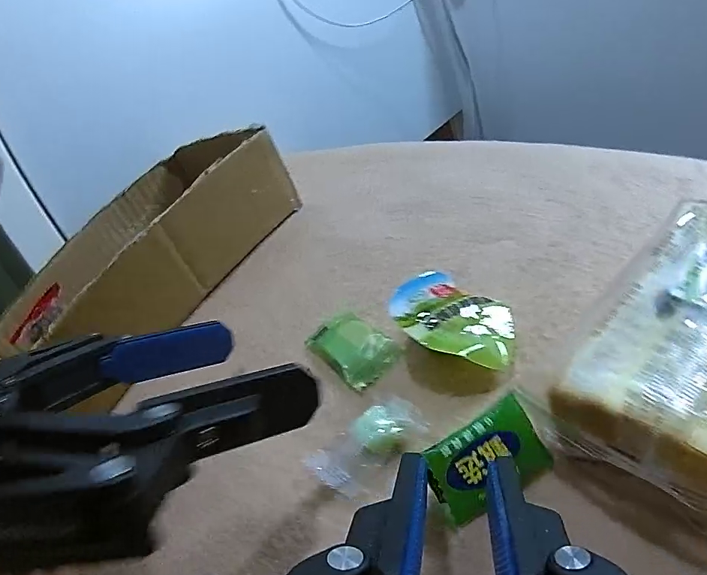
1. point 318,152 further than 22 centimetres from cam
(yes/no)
yes
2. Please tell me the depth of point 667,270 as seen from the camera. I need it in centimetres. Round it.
12 centimetres
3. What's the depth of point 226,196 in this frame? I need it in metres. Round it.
0.28 metres
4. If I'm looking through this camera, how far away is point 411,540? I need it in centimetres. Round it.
8 centimetres
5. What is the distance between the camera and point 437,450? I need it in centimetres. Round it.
12 centimetres
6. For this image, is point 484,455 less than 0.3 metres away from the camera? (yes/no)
yes
